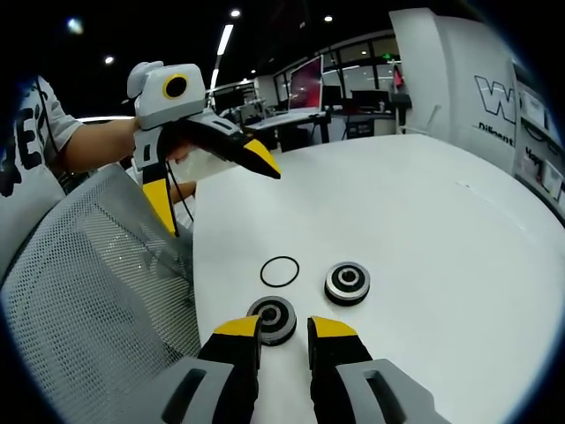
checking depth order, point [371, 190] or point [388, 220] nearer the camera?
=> point [388, 220]
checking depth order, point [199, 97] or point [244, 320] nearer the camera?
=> point [244, 320]
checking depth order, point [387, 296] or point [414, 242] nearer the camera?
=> point [387, 296]
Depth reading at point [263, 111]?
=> about 3712 millimeters
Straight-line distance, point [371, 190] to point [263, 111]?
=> about 4303 millimeters
